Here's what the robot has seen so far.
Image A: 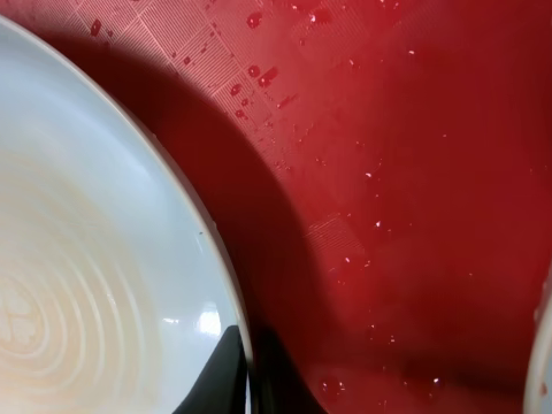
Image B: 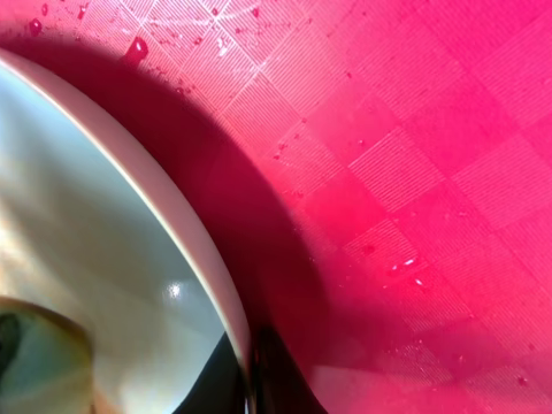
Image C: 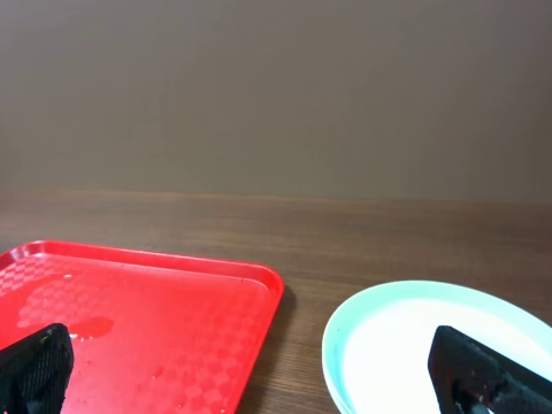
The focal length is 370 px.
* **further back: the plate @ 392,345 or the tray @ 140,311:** the tray
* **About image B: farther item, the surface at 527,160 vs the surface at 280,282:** the surface at 280,282
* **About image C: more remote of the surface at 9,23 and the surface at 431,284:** the surface at 9,23
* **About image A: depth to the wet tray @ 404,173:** 8.0 cm
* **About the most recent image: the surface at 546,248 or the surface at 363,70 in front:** the surface at 546,248
